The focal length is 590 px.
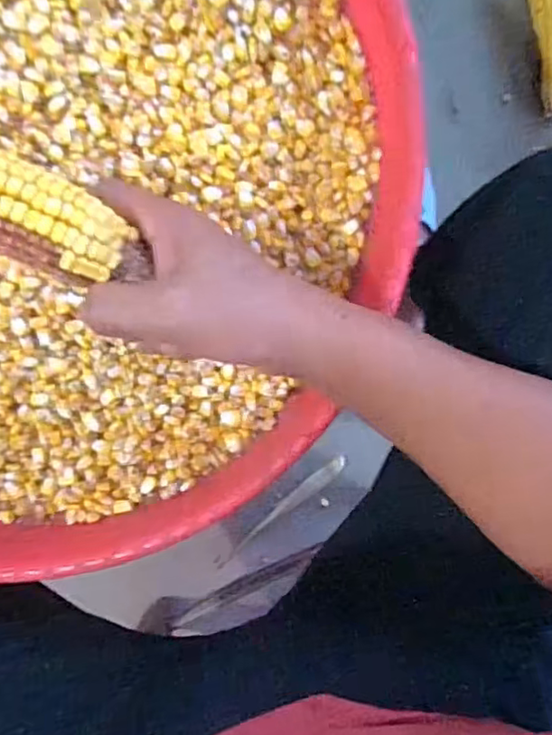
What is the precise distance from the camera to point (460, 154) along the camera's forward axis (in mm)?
749

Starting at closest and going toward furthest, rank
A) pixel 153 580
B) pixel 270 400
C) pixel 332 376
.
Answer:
pixel 332 376 → pixel 270 400 → pixel 153 580

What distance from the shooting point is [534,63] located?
2.302 feet

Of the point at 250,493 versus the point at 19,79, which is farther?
the point at 19,79

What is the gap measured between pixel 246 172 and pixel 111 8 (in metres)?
0.117

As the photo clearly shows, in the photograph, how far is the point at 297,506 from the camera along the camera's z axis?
0.801 m

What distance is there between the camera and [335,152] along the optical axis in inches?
14.05

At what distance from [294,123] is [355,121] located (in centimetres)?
3.5

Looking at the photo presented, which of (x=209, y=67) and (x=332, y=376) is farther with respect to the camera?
(x=209, y=67)

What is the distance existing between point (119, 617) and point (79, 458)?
45.1 centimetres

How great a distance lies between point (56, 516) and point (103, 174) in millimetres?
210

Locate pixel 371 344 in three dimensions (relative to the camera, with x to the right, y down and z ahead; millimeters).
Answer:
(46, -10, 274)

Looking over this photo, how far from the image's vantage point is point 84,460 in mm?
377

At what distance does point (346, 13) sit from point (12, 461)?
0.331m

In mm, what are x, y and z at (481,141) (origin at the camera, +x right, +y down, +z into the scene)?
(264, -284, 737)

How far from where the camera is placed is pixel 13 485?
1.279 feet

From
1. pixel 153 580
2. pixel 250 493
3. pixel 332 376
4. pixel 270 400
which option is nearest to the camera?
pixel 332 376

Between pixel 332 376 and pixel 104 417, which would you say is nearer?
pixel 332 376

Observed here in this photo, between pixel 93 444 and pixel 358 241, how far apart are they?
0.202 meters

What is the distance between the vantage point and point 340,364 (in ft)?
0.910

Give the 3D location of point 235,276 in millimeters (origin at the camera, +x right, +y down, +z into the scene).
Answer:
(-16, -39, 272)

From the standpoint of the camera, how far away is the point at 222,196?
36.6 centimetres

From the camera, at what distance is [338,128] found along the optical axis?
0.355m
